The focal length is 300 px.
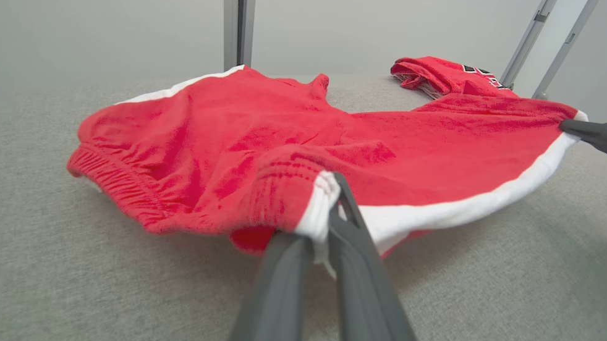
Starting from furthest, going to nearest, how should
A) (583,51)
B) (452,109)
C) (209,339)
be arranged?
(583,51) → (452,109) → (209,339)

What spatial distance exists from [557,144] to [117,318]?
307mm

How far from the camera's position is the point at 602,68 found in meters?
1.05

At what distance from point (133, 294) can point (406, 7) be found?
2.962ft

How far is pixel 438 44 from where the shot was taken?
3.083ft

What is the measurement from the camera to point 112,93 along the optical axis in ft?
1.10

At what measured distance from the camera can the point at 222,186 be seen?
0.18 m

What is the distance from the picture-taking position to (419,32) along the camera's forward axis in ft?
2.87

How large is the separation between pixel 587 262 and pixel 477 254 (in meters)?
0.11

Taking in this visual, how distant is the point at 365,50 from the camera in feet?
2.73

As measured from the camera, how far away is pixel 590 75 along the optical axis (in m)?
1.08

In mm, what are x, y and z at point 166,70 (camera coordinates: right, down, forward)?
(-291, -215, 659)

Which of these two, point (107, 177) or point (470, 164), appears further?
point (470, 164)

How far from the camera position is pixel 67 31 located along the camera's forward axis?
0.55 meters

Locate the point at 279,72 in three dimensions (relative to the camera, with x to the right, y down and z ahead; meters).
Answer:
(-0.062, -0.250, 0.773)

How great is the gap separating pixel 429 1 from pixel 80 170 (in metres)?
0.94

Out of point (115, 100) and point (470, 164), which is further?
point (115, 100)

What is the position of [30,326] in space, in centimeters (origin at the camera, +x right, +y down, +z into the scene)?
(-12.8, 7.3, 14.7)

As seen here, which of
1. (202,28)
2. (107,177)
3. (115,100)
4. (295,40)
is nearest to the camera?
(107,177)

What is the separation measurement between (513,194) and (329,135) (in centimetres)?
15.7

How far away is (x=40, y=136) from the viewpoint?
0.25 metres

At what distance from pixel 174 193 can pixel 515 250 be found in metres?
0.25

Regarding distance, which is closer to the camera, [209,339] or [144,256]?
[209,339]
